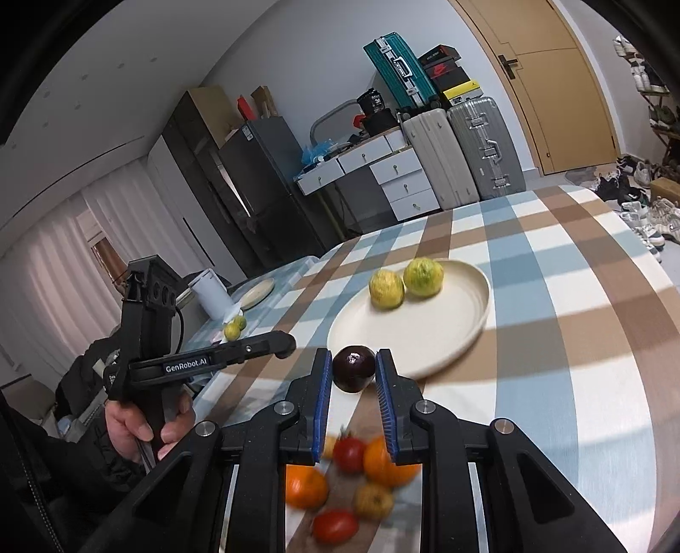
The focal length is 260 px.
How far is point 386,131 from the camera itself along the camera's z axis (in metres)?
1.545

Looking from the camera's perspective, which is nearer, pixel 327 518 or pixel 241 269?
pixel 327 518

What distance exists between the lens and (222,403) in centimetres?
35.6

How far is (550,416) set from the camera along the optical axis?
0.131 m

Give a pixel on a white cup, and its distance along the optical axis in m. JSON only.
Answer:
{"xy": [211, 294], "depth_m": 1.115}

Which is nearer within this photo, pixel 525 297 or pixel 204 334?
pixel 525 297

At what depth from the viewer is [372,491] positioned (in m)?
0.136

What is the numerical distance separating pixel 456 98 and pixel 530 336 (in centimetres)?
179.4

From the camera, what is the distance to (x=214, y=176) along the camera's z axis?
91.38 inches

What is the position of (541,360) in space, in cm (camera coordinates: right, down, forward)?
(15.9, 5.6, 17.2)

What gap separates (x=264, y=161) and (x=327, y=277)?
187.9 centimetres

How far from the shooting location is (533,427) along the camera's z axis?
134 mm

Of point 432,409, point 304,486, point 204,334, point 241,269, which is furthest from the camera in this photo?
point 241,269

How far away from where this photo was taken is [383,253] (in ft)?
1.745

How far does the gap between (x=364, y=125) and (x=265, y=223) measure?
1331mm

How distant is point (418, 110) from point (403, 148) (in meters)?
0.305

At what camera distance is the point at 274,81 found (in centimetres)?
187.2

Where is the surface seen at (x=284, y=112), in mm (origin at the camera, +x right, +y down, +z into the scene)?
(-674, -1805, 2076)
